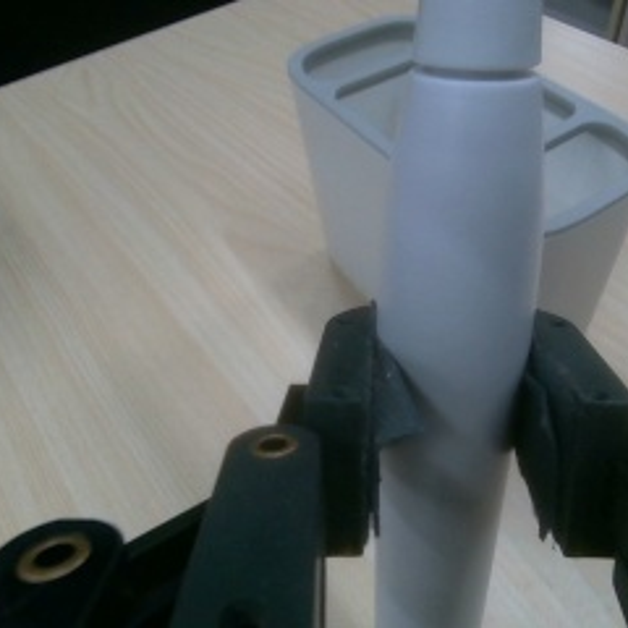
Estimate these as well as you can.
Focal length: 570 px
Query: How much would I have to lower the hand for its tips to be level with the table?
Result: 13.9 cm
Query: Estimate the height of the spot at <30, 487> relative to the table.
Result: 0.0 cm
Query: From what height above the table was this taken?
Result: 23.1 cm
